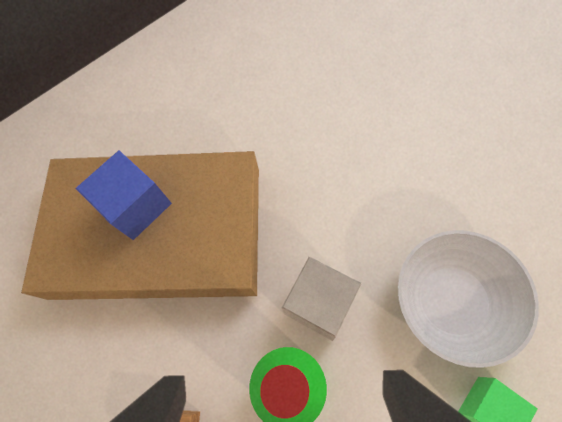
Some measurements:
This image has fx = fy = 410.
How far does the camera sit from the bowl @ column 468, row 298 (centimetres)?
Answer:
37.5
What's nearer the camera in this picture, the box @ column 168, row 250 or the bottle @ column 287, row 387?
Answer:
bottle
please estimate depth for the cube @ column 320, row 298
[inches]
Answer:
13.3
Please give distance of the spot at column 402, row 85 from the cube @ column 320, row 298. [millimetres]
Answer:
273
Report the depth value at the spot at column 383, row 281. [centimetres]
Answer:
39.0
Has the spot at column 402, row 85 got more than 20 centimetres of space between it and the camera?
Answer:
yes
